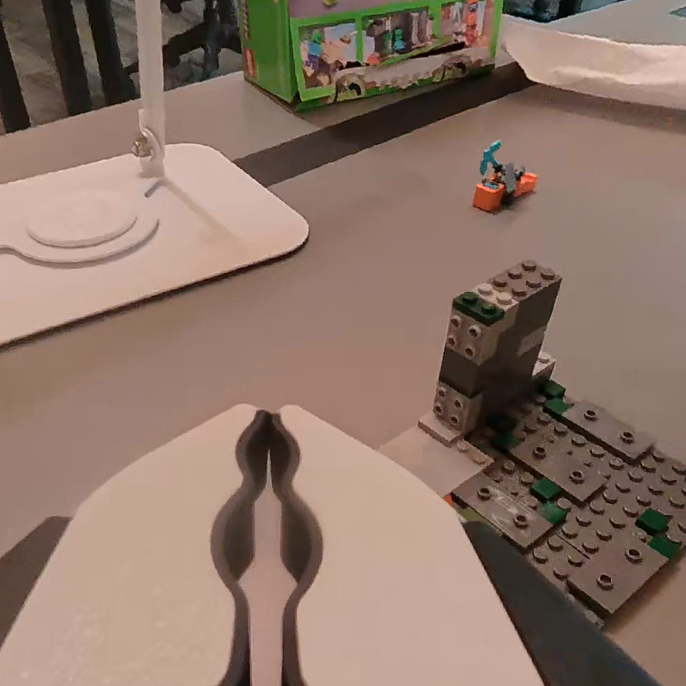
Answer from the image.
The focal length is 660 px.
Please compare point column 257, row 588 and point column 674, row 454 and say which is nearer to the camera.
Point column 257, row 588 is in front.

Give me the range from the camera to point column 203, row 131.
It's about 518 mm away.

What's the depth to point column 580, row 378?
Looks like 306 mm.

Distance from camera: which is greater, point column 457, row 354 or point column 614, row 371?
Point column 614, row 371 is further away.

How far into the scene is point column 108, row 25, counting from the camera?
The depth is 1475 mm.

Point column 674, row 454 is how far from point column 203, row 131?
Best guess: 393 mm.

